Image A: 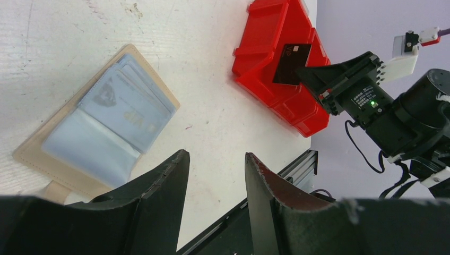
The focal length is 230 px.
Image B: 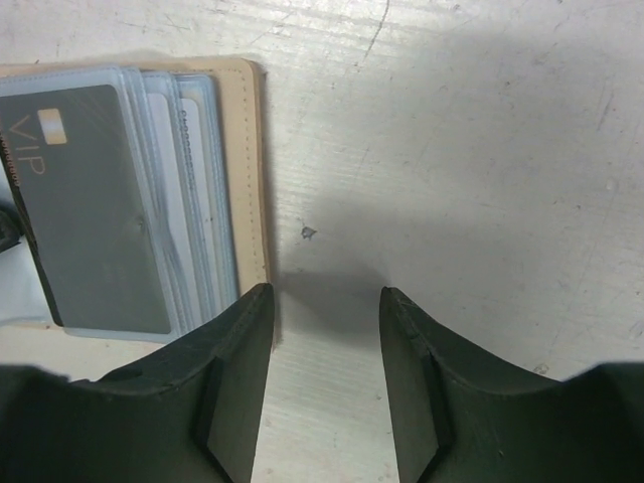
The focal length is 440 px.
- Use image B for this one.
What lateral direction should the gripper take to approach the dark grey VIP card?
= left
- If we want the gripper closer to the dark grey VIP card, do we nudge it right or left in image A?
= right
